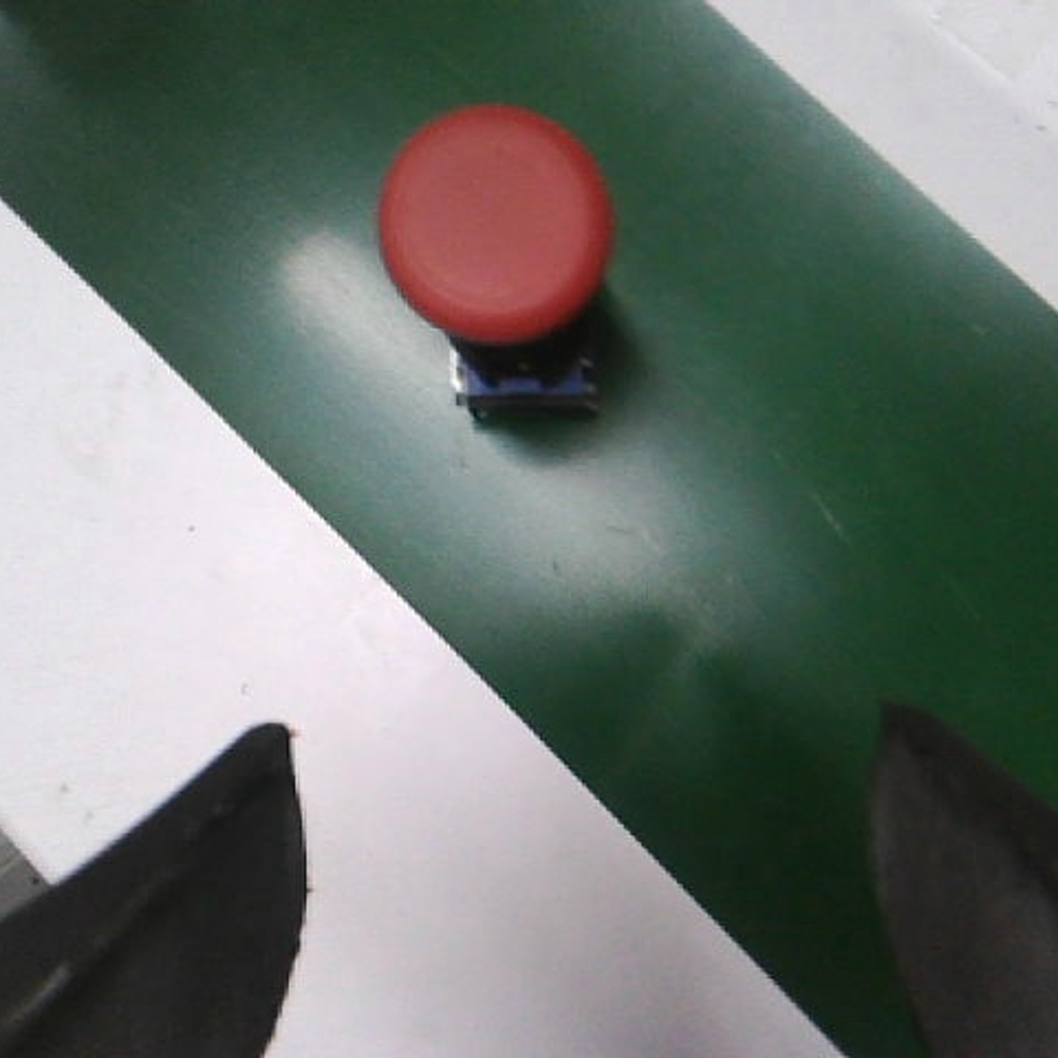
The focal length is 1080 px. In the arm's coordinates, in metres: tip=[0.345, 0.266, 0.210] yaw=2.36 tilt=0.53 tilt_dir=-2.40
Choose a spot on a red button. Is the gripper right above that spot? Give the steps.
Red button: at (492, 210)
Going straight down, the gripper lands at: (594, 743)
Gap right in the image ~ -0.015 m
Gap up in the image ~ 0.089 m
Image right, in the arm's axes = (cos(yaw), sin(yaw)) = (cos(2.36), sin(2.36)) = (-0.710, 0.704)
Image up, in the arm's axes = (-sin(yaw), cos(yaw)) = (-0.704, -0.710)
Move = gap right * image right + gap up * image up = -0.015 * (-0.710, 0.704) + 0.089 * (-0.704, -0.710) = (-0.052, -0.074) m
New position = tip + move = (0.345, 0.266) + (-0.052, -0.074) = (0.293, 0.192) m
Distance to move = sqrt((-0.052)**2 + (-0.074)**2) = 0.090 m
Lined up (within 0.02 m)? 0.090 >= 0.02, so no
